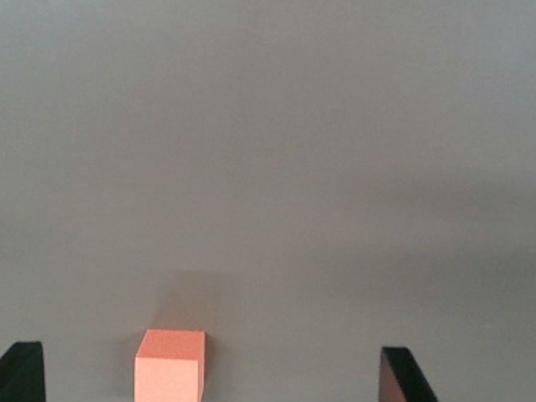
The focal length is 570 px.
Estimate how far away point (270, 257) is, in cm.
56.8
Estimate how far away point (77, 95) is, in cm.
54.3
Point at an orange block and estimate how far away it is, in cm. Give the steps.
Pixel: (170, 356)
Edges: (135, 374), (203, 374)
Size in the image = 203 - 135 = 68 px
Real size ≈ 6.4 cm
Distance from the camera = focal length · real size / size in the image = 570 · 6.4 / 68 = 53.6 cm
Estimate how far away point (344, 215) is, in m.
0.559
